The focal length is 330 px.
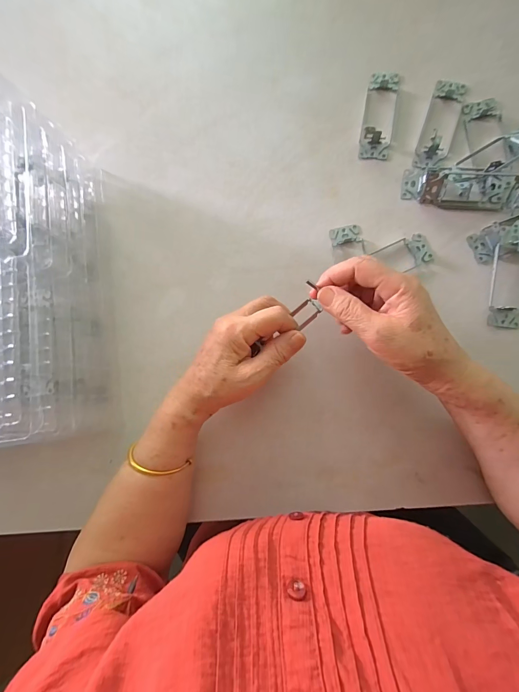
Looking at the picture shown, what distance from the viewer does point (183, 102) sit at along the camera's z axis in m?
0.42

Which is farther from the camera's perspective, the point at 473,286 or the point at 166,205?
the point at 166,205

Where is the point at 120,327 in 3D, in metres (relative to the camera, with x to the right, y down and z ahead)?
(-0.172, -0.022, 0.404)

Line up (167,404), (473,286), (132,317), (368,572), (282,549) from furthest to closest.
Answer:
1. (132,317)
2. (473,286)
3. (167,404)
4. (282,549)
5. (368,572)

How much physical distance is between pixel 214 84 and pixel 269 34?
0.09 metres

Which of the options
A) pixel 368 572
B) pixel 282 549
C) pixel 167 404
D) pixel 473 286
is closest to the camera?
pixel 368 572

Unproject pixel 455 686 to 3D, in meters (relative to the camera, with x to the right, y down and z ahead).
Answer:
(0.099, 0.173, 0.165)

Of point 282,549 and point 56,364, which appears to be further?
point 56,364

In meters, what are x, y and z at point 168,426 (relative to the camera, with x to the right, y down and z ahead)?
(-0.086, 0.076, 0.309)

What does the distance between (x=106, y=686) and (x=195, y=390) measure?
198 mm

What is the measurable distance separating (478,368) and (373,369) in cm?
10.3

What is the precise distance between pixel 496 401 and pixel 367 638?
0.20 metres

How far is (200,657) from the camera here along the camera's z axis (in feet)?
0.64

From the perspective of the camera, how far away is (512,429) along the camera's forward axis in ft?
0.88

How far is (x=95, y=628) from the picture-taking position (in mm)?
243

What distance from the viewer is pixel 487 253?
1.163 feet

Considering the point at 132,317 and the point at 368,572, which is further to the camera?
the point at 132,317

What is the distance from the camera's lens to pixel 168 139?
420mm

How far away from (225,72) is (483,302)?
0.42 meters

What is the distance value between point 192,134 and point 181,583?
480mm

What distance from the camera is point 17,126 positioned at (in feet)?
1.05

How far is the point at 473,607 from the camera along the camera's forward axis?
0.20 meters

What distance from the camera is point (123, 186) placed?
1.382ft
